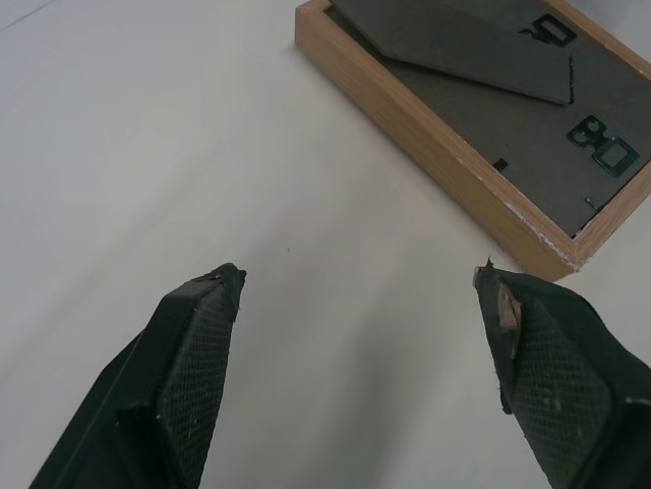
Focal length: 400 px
Of the spot at (282, 74) and the spot at (572, 299), which lies nearer to the camera? spot at (572, 299)
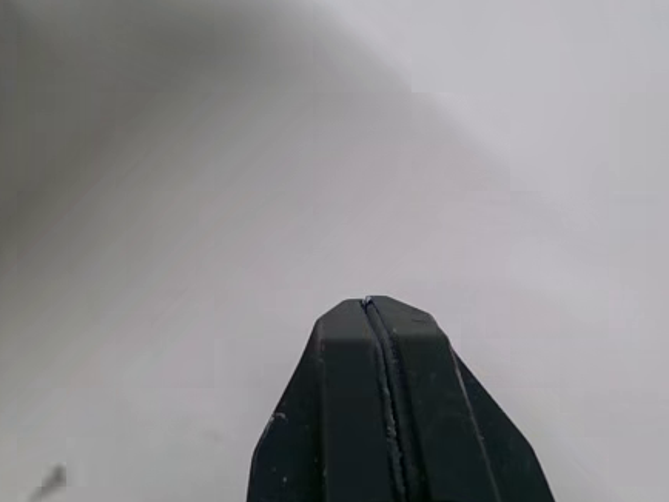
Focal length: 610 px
Of the spot at (400, 87) and the spot at (347, 362), which lies nearer to the camera? spot at (347, 362)
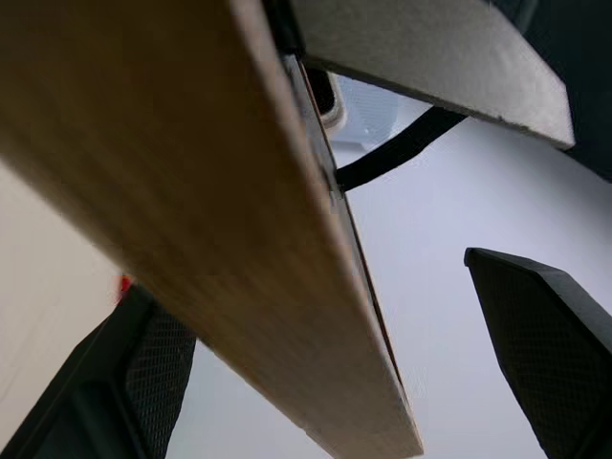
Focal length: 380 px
Of the spot at (486, 264) and the spot at (290, 349), which lies nearer to the camera? spot at (290, 349)
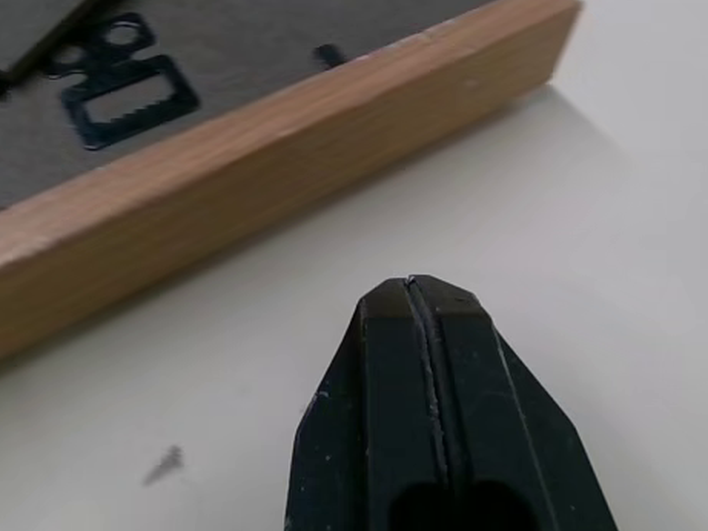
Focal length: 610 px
Of the spot at (341, 234) and the spot at (699, 528), which lies nearer to the camera? spot at (699, 528)
